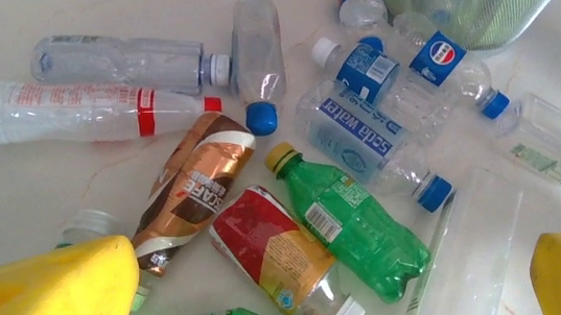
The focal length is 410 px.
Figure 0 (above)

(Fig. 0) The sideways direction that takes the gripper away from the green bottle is left.
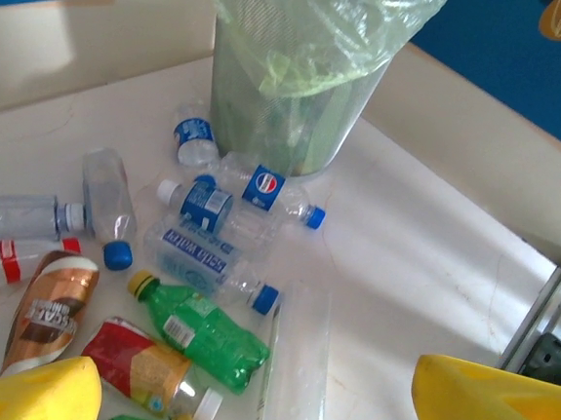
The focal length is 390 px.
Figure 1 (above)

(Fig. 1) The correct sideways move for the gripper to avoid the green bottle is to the right.
